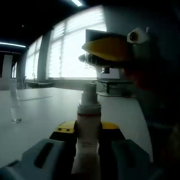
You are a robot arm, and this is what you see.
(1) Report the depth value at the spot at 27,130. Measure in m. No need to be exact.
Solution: About 0.13 m.
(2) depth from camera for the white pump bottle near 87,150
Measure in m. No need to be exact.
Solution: About 0.09 m.
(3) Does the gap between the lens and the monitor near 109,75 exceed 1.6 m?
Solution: No.
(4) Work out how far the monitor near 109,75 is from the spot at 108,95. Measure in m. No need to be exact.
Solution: About 0.42 m.
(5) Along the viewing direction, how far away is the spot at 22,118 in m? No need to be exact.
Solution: About 0.17 m.
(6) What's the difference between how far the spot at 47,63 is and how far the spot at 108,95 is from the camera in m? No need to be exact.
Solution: About 1.37 m.
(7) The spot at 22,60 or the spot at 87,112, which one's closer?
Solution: The spot at 87,112.
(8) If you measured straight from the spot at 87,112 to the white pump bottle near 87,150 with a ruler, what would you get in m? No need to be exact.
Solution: About 0.06 m.
